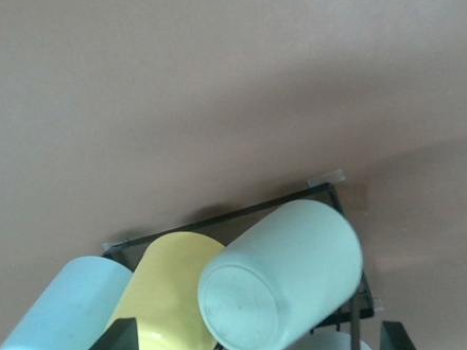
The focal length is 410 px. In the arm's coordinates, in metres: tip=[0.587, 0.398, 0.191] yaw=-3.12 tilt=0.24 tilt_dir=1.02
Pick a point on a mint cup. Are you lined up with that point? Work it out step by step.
Mint cup: at (282, 277)
Going straight down, the gripper lands at: (277, 280)
Offset right in the picture ≈ 0.003 m
Offset up in the picture ≈ -0.001 m
Picture right, in the arm's axes = (cos(yaw), sin(yaw)) = (cos(-3.12), sin(-3.12)) = (-1.000, -0.022)
Picture up, in the arm's axes = (-sin(yaw), cos(yaw)) = (0.022, -1.000)
Move = offset right · picture right + offset up · picture up = 0.003 · (-1.000, -0.022) + (-0.001) · (0.022, -1.000) = (-0.003, 0.001) m
Goal = tip + move = (0.587, 0.398) + (-0.003, 0.001) = (0.584, 0.399) m
Length of the move = √((-0.003)² + 0.001²) = 0.003 m
Lined up (within 0.02 m)? 0.003 < 0.02, so yes
